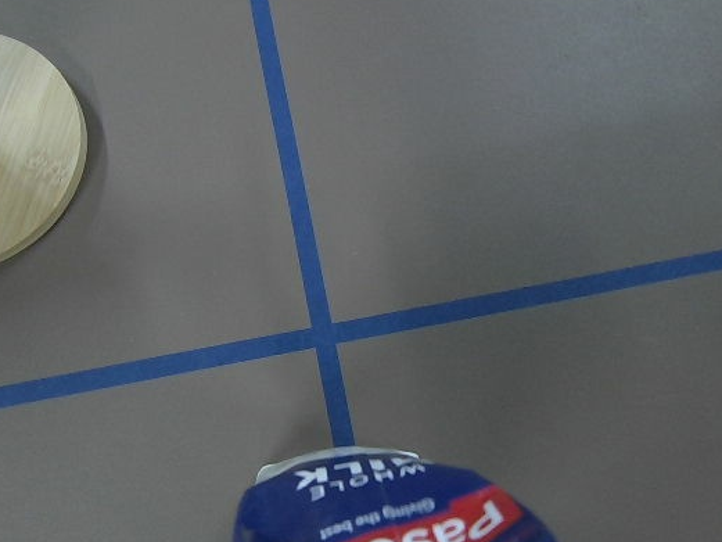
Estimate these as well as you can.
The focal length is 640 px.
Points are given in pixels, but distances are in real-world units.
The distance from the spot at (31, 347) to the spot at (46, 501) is 7.1 cm.
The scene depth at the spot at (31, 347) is 30.0 cm.
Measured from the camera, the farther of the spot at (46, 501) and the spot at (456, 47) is the spot at (456, 47).
